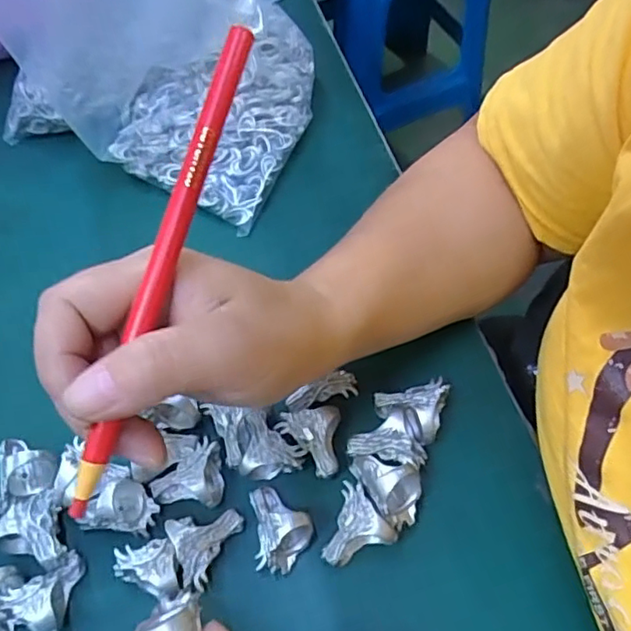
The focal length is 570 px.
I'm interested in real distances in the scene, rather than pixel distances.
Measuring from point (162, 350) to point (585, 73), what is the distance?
0.207 m

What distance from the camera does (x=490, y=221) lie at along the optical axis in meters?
0.303

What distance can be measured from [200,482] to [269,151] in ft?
0.730

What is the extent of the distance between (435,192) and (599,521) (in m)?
0.170

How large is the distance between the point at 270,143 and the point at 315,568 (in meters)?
0.266

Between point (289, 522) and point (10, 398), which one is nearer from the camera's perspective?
point (289, 522)

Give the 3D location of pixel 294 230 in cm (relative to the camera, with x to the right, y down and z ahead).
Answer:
(-1.4, -5.7, 38.2)

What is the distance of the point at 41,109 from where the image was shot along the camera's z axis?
416 mm

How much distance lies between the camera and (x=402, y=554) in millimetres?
291

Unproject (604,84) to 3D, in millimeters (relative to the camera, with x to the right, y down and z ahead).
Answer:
(116, -93, 231)

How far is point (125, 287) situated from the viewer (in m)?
0.193

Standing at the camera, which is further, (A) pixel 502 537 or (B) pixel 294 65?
(B) pixel 294 65

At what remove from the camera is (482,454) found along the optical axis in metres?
0.307

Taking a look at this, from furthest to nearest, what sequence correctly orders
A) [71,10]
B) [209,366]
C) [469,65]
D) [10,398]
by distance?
[469,65] → [71,10] → [10,398] → [209,366]

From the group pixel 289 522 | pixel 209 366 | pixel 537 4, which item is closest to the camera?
pixel 209 366

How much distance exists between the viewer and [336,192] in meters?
0.391

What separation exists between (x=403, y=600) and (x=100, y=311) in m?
0.206

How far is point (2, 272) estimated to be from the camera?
381mm

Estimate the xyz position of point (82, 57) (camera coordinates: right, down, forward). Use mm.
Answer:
(-164, -181, 404)

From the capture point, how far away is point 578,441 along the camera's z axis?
24.3 cm

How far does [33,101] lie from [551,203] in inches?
14.15

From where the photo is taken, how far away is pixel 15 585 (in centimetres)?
27.4
